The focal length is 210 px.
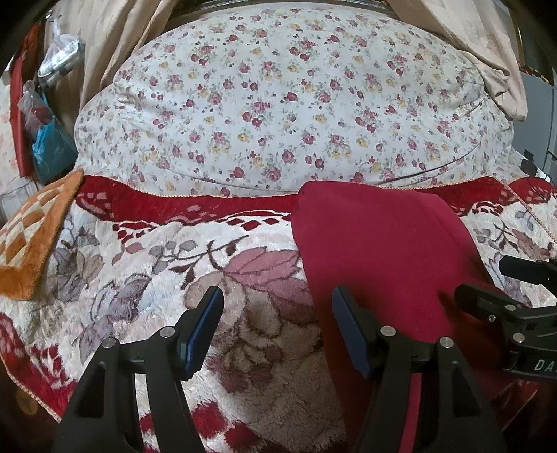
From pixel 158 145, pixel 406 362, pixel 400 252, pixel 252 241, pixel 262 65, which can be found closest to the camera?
pixel 406 362

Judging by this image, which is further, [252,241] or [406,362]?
[252,241]

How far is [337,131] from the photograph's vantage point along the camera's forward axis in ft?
1.365

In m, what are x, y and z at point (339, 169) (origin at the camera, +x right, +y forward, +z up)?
(0.130, 0.432, 0.137)

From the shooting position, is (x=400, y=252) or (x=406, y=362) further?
(x=400, y=252)

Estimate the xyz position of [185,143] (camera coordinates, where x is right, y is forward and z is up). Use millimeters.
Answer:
(-216, 430, 207)

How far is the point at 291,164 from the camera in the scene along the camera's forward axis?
1.422 ft

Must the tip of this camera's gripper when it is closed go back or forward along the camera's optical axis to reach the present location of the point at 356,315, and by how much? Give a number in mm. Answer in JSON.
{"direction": "back", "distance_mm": 48}

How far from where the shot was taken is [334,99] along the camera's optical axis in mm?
410

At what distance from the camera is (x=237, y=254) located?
26.7 centimetres

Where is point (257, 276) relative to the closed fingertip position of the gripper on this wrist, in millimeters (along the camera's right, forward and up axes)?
(-24, 101, -12)

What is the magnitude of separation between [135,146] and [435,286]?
2.107 feet

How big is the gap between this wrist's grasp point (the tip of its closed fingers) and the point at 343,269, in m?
0.056

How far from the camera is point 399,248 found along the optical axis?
0.513 ft

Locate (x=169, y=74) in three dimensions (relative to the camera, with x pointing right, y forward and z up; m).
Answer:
(-0.292, 0.396, 0.422)

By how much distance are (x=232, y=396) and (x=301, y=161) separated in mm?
420

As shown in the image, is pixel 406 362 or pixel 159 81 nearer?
pixel 406 362

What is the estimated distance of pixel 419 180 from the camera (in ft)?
1.398

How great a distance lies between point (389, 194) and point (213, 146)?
37.9cm

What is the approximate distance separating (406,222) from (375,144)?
322 millimetres

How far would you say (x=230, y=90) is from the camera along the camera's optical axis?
0.417 metres

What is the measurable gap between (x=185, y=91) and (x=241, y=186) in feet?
1.001

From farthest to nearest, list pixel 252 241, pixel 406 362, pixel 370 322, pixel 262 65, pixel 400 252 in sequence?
pixel 262 65, pixel 252 241, pixel 400 252, pixel 370 322, pixel 406 362

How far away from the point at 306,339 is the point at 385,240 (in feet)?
0.350

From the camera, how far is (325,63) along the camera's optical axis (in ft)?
1.260

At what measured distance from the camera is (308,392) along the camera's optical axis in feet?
0.428

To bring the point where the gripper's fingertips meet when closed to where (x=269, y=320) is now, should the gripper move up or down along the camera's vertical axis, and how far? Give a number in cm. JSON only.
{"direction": "down", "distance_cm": 4.4}
